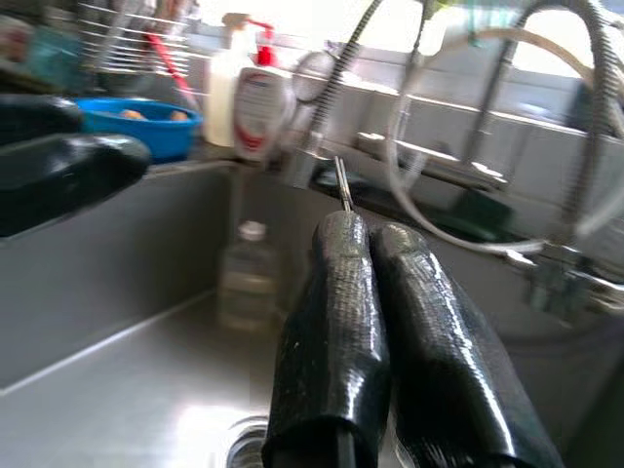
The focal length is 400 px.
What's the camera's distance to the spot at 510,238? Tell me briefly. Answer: 43.2 cm.
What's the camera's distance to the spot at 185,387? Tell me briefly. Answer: 46.9 cm.
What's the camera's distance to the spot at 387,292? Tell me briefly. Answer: 6.8 cm.
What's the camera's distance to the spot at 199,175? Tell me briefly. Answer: 54.0 cm.
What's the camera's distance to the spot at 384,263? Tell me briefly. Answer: 7.5 cm.
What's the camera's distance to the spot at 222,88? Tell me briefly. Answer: 61.3 cm.
